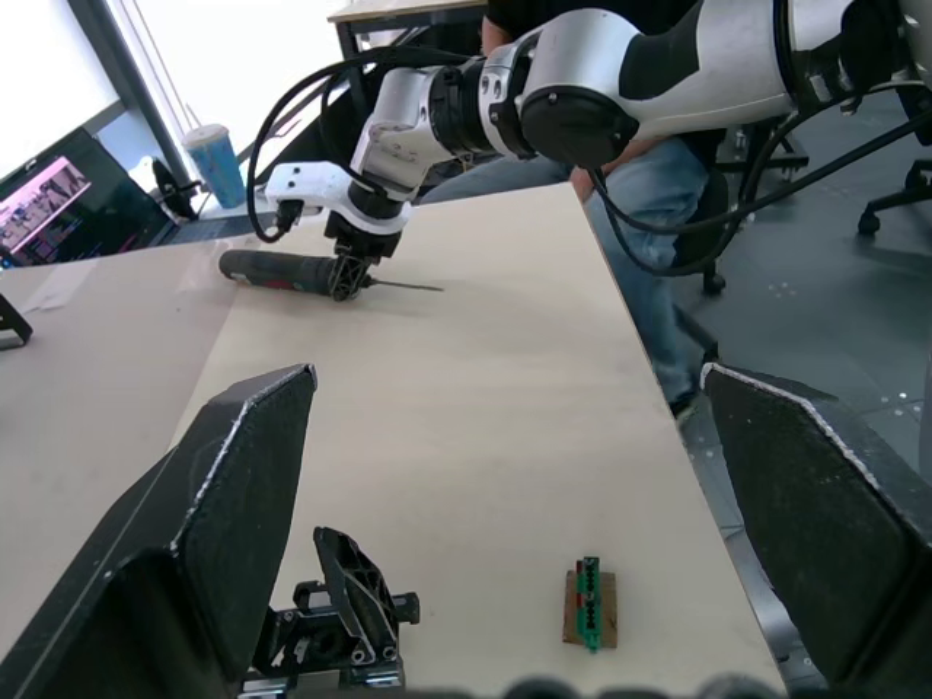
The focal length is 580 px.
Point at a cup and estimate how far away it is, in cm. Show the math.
Pixel: (208, 146)
Edges: (201, 175), (235, 158)
Apparent size = √((235 - 201)² + (175 - 158)²) = 38 px
Actual size ≈ 7.2 cm
Distance = focal length × actual size / apparent size = 580 × 7.2 / 38 = 109.9 cm
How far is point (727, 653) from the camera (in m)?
0.281
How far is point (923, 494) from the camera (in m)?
0.060
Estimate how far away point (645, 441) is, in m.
0.389
